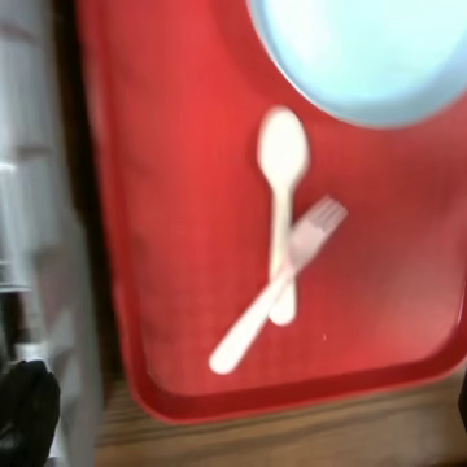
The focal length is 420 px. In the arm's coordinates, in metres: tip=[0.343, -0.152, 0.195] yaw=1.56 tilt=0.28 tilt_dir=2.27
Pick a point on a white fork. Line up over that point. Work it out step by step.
White fork: at (318, 222)
Where the gripper would land: (193, 203)
Gap right in the picture ≈ 0.091 m
Gap up in the picture ≈ -0.017 m
Picture right, in the arm's axes = (cos(yaw), sin(yaw)) = (cos(1.56), sin(1.56)) = (0.011, 1.000)
Picture up, in the arm's axes = (-sin(yaw), cos(yaw)) = (-1.000, 0.011)
Move = gap right × picture right + gap up × picture up = 0.091 × (0.011, 1.000) + (-0.017) × (-1.000, 0.011) = (0.018, 0.091) m
New position = tip + move = (0.343, -0.152) + (0.018, 0.091) = (0.361, -0.061) m
Length of the move = √(0.018² + 0.091²) = 0.093 m
Lined up already (within 0.02 m)? 0.093 ≥ 0.02, so no
